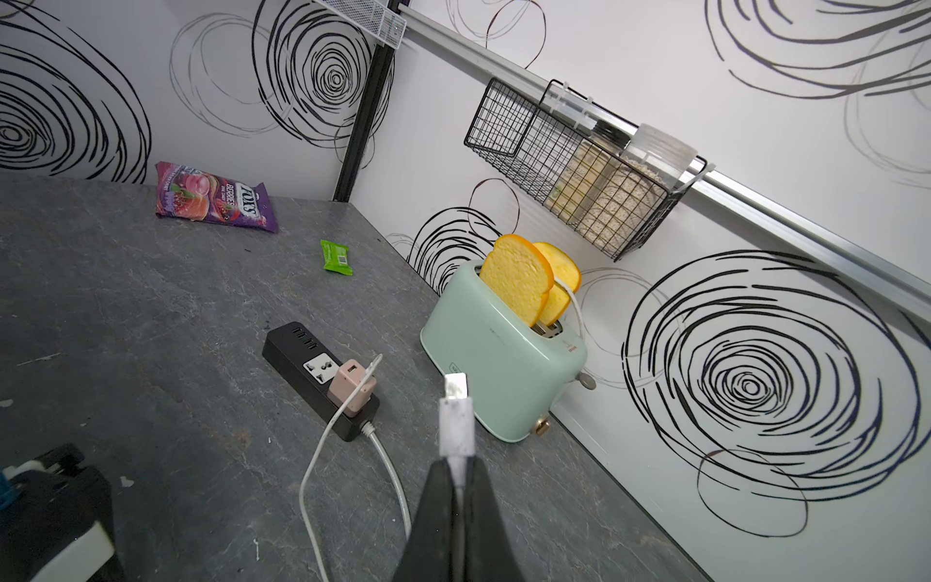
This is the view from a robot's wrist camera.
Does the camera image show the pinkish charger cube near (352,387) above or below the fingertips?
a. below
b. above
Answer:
b
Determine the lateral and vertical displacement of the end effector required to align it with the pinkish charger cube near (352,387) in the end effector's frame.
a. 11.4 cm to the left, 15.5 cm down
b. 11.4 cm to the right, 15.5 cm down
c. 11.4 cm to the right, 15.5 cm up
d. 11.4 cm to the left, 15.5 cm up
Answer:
a
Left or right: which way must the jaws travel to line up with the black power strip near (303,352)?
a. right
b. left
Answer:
b
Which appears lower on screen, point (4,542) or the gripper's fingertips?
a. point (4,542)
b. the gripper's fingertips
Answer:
a
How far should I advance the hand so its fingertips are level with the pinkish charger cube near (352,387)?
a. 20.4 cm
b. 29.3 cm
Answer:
a
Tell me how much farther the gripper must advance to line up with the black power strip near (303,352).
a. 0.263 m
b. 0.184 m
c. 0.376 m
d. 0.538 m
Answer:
a
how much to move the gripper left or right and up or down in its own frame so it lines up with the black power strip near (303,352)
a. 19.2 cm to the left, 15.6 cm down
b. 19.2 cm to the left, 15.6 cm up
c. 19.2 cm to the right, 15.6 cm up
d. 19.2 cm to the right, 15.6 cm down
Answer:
a
